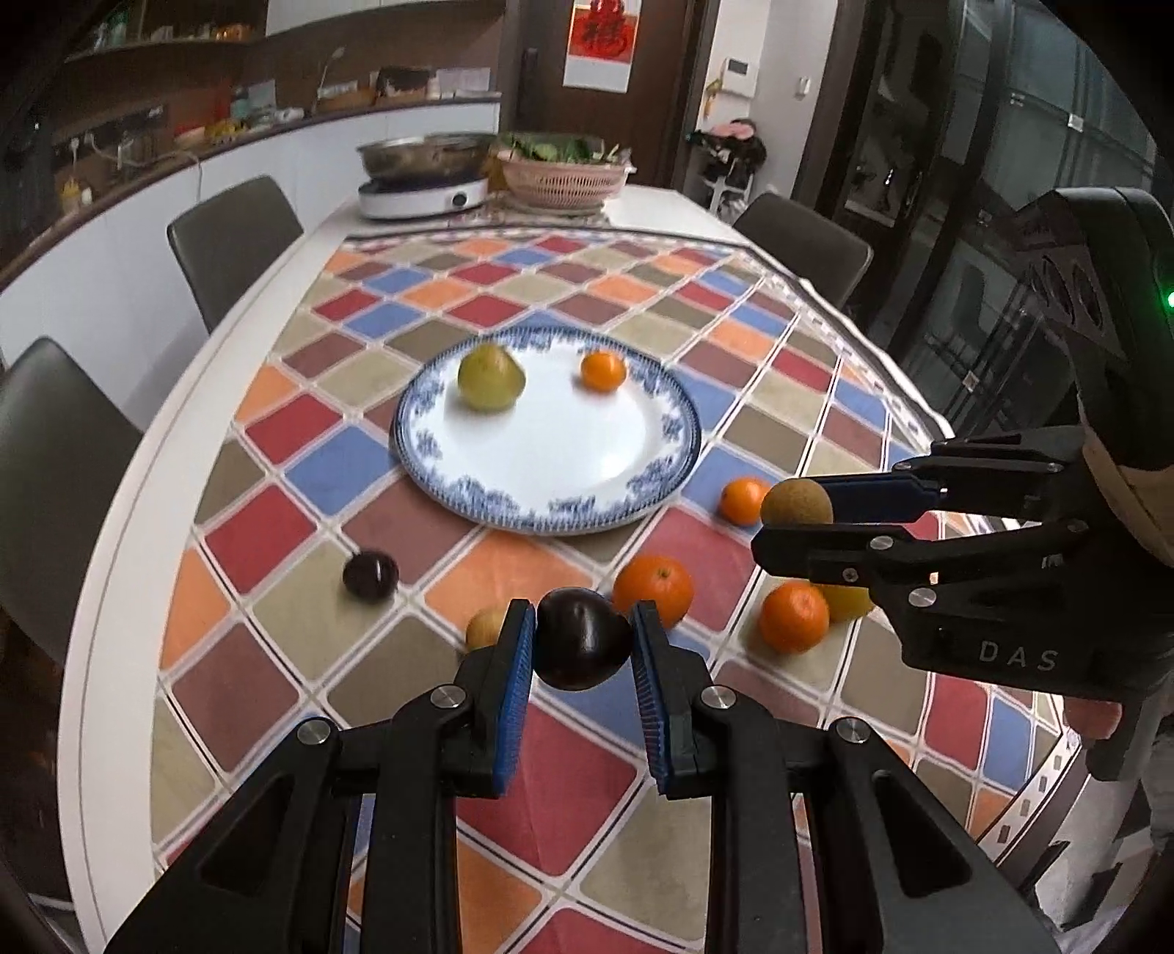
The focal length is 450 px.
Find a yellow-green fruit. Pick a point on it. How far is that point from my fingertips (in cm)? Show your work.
Where the fingertips would meet: at (581, 616), depth: about 13.1 cm
Yellow-green fruit: at (491, 379), depth: about 29.7 cm
Forward = object depth - fingertip depth = 29.7 - 13.1 = 16.6 cm
Right of the fingertips: about -6.2 cm
Down from the fingertips: about -11.7 cm
Total distance = sqrt(forward^2 + right^2 + down^2) = sqrt(16.6^2 + (-6.2)^2 + (-11.7)^2) = 21.2 cm
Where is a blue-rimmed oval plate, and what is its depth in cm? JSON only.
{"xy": [572, 459], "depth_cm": 30.1}
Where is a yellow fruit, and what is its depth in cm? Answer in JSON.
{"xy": [845, 601], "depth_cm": 22.3}
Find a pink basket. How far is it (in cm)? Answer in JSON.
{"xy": [536, 183], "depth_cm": 63.1}
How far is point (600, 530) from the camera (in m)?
0.269
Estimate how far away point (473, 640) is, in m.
0.198
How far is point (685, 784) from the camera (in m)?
0.064
